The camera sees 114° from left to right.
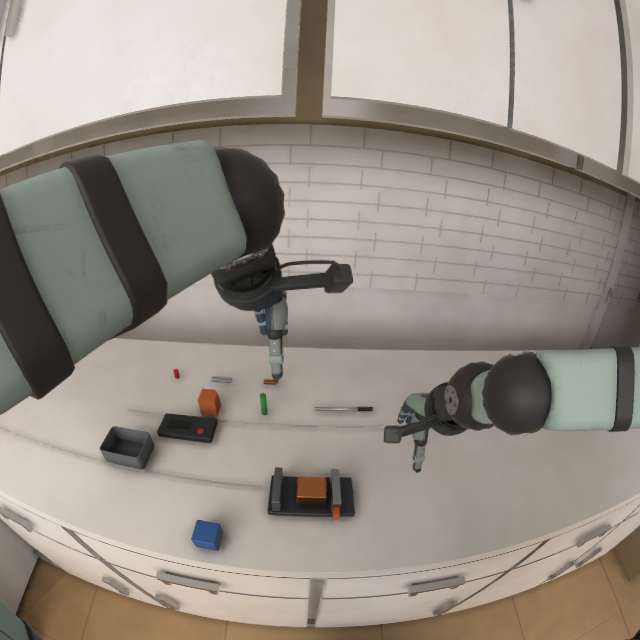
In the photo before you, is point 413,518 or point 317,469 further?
point 317,469

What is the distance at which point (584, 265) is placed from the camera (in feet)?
4.627

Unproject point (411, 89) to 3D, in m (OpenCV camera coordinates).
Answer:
(0.206, -0.518, 0.574)

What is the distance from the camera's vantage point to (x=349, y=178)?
1.250 m

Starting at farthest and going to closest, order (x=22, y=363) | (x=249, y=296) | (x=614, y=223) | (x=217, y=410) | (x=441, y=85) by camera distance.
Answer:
(x=614, y=223)
(x=217, y=410)
(x=441, y=85)
(x=249, y=296)
(x=22, y=363)

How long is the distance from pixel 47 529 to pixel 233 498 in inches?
22.09

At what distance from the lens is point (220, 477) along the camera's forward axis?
59.4cm

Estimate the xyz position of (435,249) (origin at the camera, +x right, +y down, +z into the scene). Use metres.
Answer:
(0.533, -0.325, 1.396)

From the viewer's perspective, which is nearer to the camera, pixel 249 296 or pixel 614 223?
pixel 249 296

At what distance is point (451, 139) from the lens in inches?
46.04

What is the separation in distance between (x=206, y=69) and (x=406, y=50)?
1.490ft

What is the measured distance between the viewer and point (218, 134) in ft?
3.759

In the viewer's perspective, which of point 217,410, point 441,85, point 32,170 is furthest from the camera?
point 32,170

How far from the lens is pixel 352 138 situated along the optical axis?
1169 millimetres

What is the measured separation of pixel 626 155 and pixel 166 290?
4.144ft

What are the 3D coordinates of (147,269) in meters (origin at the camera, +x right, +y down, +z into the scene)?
(-0.055, -0.016, 0.092)

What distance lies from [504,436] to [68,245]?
89.9 cm

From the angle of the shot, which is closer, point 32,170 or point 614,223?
point 32,170

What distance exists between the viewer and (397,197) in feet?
4.221

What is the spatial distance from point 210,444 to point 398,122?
99.4 cm

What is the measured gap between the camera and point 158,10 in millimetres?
446

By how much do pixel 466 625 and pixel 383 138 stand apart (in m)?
2.086

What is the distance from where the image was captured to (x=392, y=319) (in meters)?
1.579
